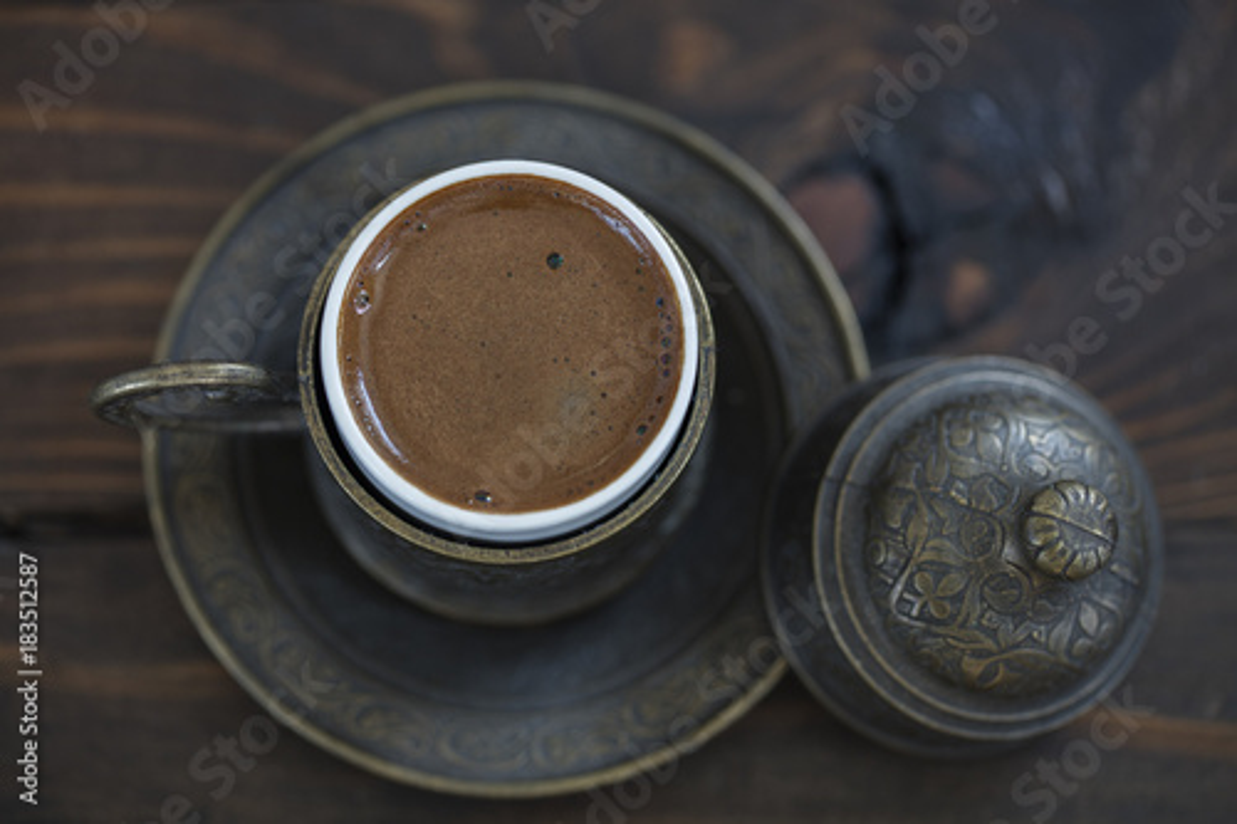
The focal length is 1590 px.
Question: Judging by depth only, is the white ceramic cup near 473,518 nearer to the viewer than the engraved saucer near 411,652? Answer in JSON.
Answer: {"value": true}

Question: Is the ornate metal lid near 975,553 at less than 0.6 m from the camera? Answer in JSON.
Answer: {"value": true}

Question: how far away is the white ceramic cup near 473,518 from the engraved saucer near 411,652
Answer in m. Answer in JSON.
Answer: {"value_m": 0.059}

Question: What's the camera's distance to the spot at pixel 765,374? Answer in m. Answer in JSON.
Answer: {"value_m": 0.293}

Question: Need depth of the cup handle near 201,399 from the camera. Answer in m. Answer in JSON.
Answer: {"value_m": 0.250}

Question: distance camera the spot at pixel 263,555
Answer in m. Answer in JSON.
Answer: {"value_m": 0.286}

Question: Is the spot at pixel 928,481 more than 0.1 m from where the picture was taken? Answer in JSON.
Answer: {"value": true}

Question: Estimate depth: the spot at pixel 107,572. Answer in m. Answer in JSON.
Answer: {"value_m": 0.305}

